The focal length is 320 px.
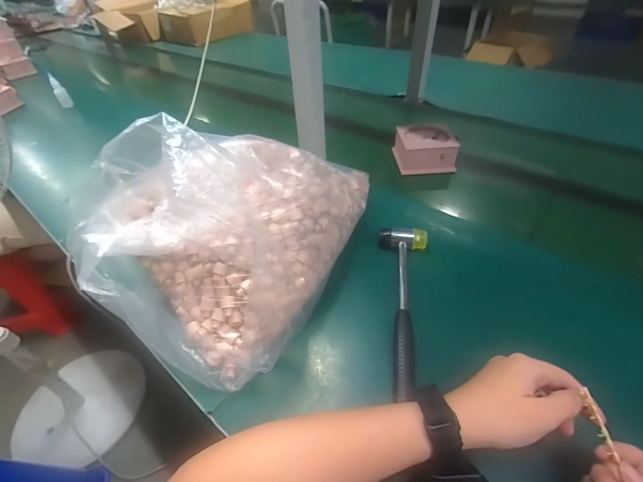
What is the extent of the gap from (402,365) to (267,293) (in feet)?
0.542

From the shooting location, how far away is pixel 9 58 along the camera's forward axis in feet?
4.253

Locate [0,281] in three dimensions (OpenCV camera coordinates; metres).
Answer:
(-1.156, 0.147, 1.144)

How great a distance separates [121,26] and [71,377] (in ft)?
5.336

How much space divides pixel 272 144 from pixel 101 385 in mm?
1126

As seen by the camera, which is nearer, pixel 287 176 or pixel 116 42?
pixel 287 176

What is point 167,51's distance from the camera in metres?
1.657

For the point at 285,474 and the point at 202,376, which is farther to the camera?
the point at 202,376

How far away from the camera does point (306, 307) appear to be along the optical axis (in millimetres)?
388

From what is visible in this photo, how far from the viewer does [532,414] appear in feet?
0.796

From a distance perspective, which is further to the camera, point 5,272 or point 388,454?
point 5,272

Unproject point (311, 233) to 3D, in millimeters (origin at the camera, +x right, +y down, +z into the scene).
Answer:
(-12, -9, 377)

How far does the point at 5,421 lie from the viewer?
43.83 inches

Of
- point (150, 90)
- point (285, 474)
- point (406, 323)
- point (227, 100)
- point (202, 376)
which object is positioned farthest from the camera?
point (150, 90)

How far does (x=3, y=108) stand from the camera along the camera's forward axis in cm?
100.0

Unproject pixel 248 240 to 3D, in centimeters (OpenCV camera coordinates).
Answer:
(-8.2, -0.1, 35.6)

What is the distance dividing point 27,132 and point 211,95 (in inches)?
31.62

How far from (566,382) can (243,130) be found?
1.579 meters

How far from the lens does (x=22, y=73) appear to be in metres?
1.324

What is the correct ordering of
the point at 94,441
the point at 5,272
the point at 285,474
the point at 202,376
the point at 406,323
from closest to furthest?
1. the point at 285,474
2. the point at 202,376
3. the point at 406,323
4. the point at 94,441
5. the point at 5,272

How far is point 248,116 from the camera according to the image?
60.49 inches

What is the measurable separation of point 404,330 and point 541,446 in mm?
156

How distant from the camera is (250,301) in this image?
35.1cm
